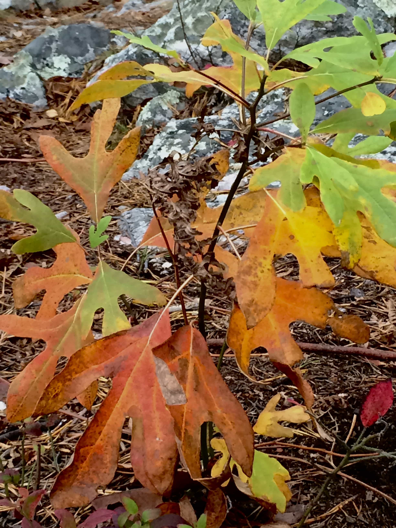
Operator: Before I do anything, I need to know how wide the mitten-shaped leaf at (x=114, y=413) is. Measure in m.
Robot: around 0.095 m
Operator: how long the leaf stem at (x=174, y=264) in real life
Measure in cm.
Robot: around 10.0 cm
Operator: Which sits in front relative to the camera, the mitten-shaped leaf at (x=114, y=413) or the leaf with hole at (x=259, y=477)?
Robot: the mitten-shaped leaf
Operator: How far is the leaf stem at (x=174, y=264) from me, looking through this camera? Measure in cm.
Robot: around 46.4 cm
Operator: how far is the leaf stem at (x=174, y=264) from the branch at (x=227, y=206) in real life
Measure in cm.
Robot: around 6.2 cm
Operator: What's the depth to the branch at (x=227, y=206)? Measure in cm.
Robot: around 44.0 cm
